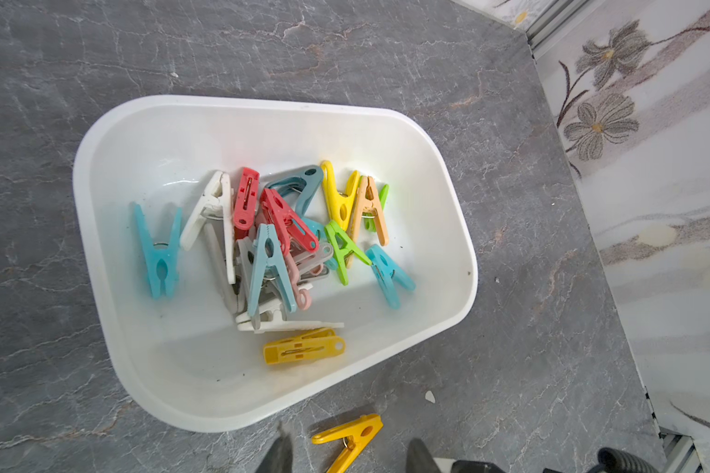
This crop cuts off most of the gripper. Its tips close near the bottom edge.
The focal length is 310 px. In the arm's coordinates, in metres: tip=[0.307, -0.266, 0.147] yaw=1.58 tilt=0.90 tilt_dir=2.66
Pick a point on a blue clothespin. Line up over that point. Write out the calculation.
Blue clothespin: pixel (161, 257)
Going straight down, the gripper lands at: (275, 422)
Error right in the picture ≈ -0.061 m
Error up in the picture ≈ 0.086 m
Picture right, in the arm's axes = (cos(yaw), sin(yaw)) = (cos(1.58), sin(1.58)) = (-0.009, 1.000)
Picture up, in the arm's axes = (-sin(yaw), cos(yaw)) = (-1.000, -0.009)
Move = error right × picture right + error up × picture up = -0.061 × (-0.009, 1.000) + 0.086 × (-1.000, -0.009) = (-0.085, -0.062) m
New position = tip + move = (0.307, -0.266) + (-0.085, -0.062) = (0.222, -0.328) m
Length of the move = √((-0.085)² + (-0.062)²) = 0.105 m
Lined up before the move (within 0.02 m)? 0.105 ≥ 0.02, so no
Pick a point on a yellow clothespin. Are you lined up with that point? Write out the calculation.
Yellow clothespin: pixel (356, 432)
Going straight down, the gripper lands at: (275, 422)
Error right in the picture ≈ 0.078 m
Error up in the picture ≈ -0.018 m
Picture right, in the arm's axes = (cos(yaw), sin(yaw)) = (cos(1.58), sin(1.58)) = (-0.009, 1.000)
Picture up, in the arm's axes = (-sin(yaw), cos(yaw)) = (-1.000, -0.009)
Move = error right × picture right + error up × picture up = 0.078 × (-0.009, 1.000) + (-0.018) × (-1.000, -0.009) = (0.017, 0.078) m
New position = tip + move = (0.307, -0.266) + (0.017, 0.078) = (0.324, -0.188) m
Length of the move = √(0.017² + 0.078²) = 0.080 m
Lined up (within 0.02 m)? 0.080 ≥ 0.02, so no
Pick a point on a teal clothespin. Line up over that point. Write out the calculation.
Teal clothespin: pixel (270, 259)
Going straight down, the gripper lands at: (275, 422)
Error right in the picture ≈ -0.001 m
Error up in the picture ≈ 0.086 m
Picture right, in the arm's axes = (cos(yaw), sin(yaw)) = (cos(1.58), sin(1.58)) = (-0.009, 1.000)
Picture up, in the arm's axes = (-sin(yaw), cos(yaw)) = (-1.000, -0.009)
Move = error right × picture right + error up × picture up = -0.001 × (-0.009, 1.000) + 0.086 × (-1.000, -0.009) = (-0.086, -0.002) m
New position = tip + move = (0.307, -0.266) + (-0.086, -0.002) = (0.221, -0.268) m
Length of the move = √((-0.086)² + (-0.002)²) = 0.086 m
Lined up before the move (within 0.02 m)? 0.086 ≥ 0.02, so no
